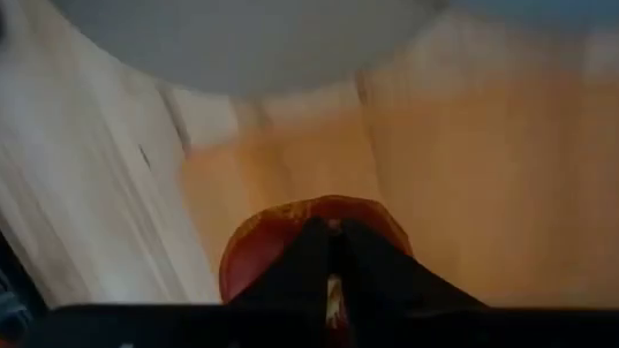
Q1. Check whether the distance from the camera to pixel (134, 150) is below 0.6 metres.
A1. Yes

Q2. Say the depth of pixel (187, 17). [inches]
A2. Roughly 10 inches

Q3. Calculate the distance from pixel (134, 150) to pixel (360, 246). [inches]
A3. Roughly 11 inches

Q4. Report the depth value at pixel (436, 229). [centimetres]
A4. Roughly 29 centimetres

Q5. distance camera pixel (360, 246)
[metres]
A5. Roughly 0.08 metres

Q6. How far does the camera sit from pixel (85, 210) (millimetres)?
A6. Roughly 345 millimetres

